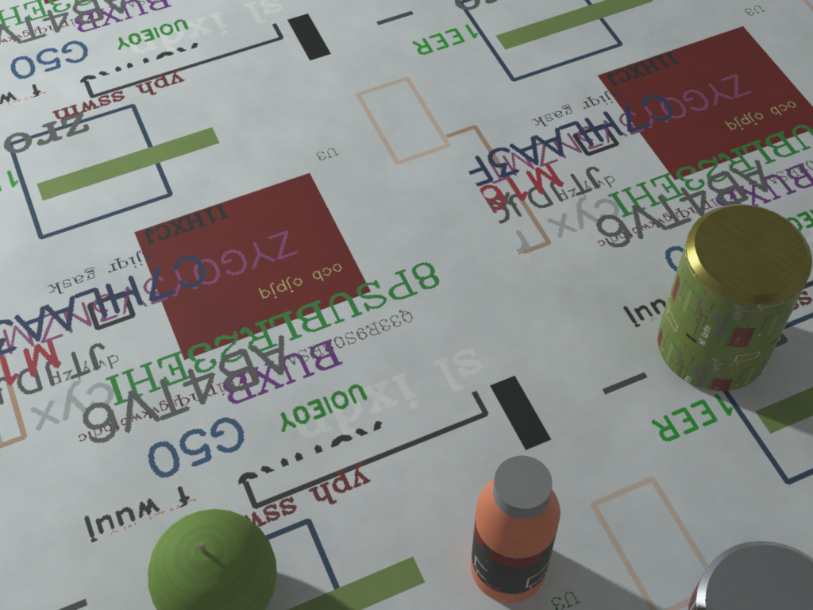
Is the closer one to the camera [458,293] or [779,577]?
[779,577]

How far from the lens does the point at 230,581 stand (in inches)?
24.85

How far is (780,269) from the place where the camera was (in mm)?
683

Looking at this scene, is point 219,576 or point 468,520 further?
point 468,520

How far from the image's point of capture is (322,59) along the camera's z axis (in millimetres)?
936

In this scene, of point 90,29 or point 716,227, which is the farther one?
point 90,29

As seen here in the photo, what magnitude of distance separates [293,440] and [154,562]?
0.441ft

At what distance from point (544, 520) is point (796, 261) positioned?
223 mm

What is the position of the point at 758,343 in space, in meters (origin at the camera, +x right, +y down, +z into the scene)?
(0.216, 0.024, 0.714)

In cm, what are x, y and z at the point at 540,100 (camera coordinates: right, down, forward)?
(10.4, -16.0, 91.0)

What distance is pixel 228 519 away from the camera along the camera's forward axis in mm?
653

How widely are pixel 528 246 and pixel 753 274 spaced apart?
0.191 meters

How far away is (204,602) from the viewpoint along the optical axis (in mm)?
628

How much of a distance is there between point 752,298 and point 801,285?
0.032 metres

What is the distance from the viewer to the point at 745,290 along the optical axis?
0.675 meters

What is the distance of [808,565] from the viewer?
26.02 inches

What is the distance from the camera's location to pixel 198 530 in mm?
644
